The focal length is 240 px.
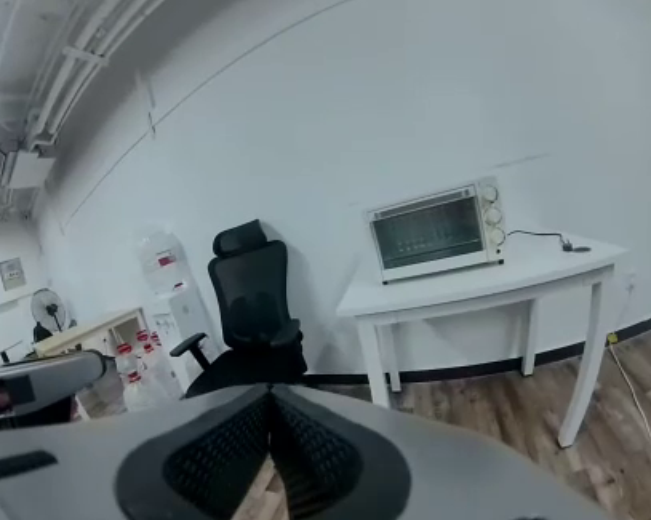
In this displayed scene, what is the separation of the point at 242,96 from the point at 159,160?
0.814m

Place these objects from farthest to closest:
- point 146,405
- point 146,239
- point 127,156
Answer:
1. point 127,156
2. point 146,239
3. point 146,405

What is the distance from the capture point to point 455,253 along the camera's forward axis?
72.2cm

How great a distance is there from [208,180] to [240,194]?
267 mm

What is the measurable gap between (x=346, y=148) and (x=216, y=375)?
1.289 metres

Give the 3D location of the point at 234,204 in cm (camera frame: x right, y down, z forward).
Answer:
(-54.0, -34.6, 137.0)

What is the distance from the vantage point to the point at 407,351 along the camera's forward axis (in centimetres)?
129.5

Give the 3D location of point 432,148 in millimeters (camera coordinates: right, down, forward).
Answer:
(503, -508, 1054)

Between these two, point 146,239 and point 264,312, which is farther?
point 146,239

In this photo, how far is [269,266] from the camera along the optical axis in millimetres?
1271

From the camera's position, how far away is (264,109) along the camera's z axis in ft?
3.920

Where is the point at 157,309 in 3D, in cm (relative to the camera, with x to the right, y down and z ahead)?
(-115.3, 34.4, 139.7)

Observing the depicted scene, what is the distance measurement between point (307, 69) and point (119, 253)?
2248mm

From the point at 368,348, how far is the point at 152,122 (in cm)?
205.8

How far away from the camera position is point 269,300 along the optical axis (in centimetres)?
125.0

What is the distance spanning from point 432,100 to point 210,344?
1953 mm

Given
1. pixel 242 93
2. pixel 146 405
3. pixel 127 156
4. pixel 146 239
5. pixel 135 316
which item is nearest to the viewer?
pixel 146 405

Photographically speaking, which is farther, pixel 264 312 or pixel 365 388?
pixel 365 388

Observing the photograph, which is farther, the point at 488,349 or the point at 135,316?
the point at 135,316

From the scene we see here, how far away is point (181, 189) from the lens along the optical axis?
145.2cm

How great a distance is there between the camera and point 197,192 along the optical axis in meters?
1.420

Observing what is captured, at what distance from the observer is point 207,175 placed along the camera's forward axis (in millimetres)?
1374

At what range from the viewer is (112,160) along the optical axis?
63.25 inches
